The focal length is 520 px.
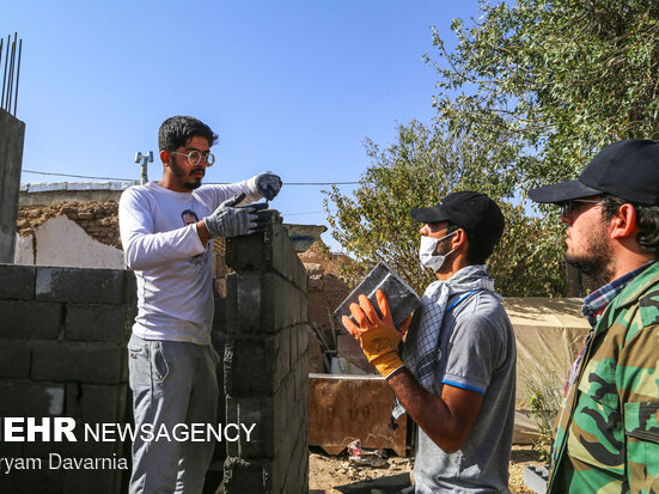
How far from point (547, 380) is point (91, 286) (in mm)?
6004

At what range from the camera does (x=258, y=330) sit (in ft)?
7.71

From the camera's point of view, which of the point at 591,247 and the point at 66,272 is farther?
the point at 66,272

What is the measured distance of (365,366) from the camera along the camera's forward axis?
10.4 m

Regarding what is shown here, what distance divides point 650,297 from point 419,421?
2.46 ft

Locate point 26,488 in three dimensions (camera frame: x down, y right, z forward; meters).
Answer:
(1.85, -2.32, 3.89)

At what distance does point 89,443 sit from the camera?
3928 millimetres

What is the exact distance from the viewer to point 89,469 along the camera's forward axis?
389cm

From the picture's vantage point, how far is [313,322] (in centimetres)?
1093

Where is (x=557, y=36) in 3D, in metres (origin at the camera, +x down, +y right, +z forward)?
(-3.62, 3.92, 8.96)

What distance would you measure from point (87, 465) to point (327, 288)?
7794 millimetres

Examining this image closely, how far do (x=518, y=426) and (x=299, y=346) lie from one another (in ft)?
18.3

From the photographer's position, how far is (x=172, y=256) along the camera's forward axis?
2.23 m

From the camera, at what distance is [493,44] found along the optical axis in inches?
404

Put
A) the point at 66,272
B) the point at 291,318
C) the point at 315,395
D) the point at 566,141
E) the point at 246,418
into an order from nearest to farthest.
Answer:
1. the point at 246,418
2. the point at 291,318
3. the point at 66,272
4. the point at 315,395
5. the point at 566,141

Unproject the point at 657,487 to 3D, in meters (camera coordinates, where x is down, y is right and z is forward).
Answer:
(0.49, 0.67, 1.08)

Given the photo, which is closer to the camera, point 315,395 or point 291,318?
point 291,318

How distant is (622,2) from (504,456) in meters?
9.27

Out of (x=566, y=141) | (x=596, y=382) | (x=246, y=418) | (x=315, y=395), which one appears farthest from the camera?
(x=566, y=141)

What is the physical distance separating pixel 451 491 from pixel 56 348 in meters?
3.31

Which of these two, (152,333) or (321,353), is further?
(321,353)

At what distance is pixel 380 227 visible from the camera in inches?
390

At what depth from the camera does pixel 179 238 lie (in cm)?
221
